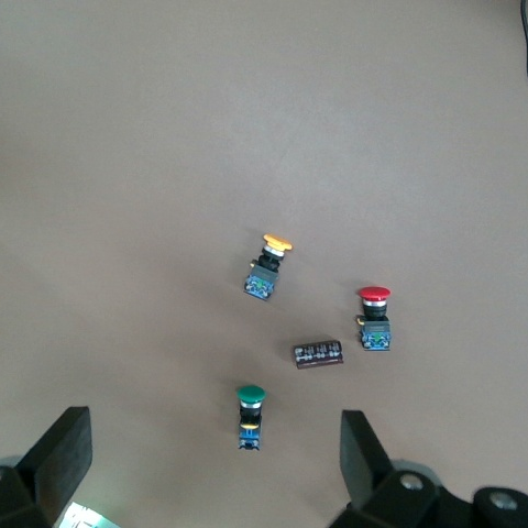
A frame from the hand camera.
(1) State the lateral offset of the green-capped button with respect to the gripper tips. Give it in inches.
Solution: Right 0.7 inches
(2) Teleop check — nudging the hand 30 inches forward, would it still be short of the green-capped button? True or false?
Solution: False
